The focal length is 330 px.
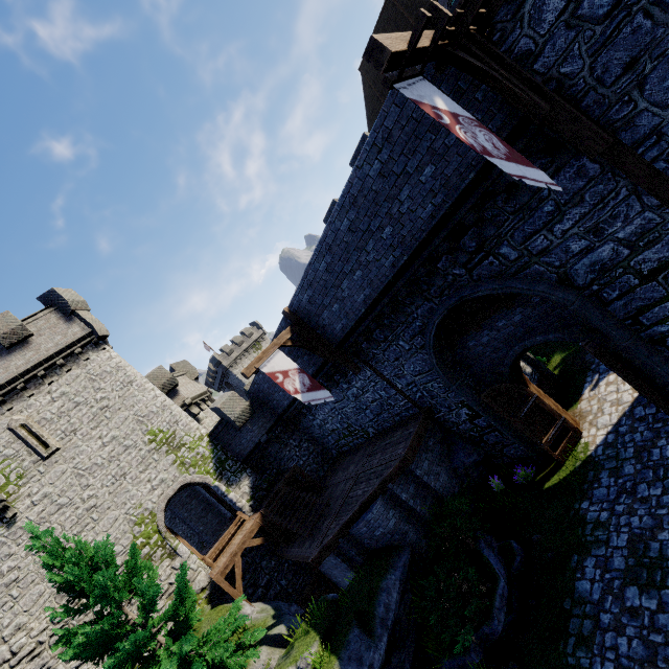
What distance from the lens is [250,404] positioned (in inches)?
813

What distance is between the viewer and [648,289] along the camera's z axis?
7.32m

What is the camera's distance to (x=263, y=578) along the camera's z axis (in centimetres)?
1689

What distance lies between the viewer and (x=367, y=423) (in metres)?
16.8

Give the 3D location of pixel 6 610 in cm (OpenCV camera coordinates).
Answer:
(-1354, 1142, 1382)

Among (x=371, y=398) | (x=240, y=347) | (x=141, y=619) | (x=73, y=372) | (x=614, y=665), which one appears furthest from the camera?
(x=240, y=347)

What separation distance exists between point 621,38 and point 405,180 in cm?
416

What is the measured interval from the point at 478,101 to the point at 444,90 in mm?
715

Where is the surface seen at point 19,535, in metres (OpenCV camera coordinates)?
(-14.15, 9.04, 15.02)

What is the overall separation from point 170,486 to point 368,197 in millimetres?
17816

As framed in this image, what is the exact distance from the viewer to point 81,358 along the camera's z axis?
19.4 metres

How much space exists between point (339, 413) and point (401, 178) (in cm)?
1253

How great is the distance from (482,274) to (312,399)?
6.85m

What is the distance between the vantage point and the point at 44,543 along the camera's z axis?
9.77 metres

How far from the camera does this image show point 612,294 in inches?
305

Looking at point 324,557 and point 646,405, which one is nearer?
point 646,405

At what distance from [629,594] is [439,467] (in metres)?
6.34

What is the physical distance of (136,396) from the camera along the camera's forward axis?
1961cm

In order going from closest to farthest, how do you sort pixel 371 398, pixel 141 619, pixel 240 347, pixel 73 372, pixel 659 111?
pixel 659 111 → pixel 141 619 → pixel 371 398 → pixel 73 372 → pixel 240 347

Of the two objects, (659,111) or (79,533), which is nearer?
(659,111)

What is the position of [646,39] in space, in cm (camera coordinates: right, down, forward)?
(497, -471, 533)

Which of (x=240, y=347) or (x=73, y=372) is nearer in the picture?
(x=73, y=372)

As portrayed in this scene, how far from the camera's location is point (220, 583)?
14664 mm
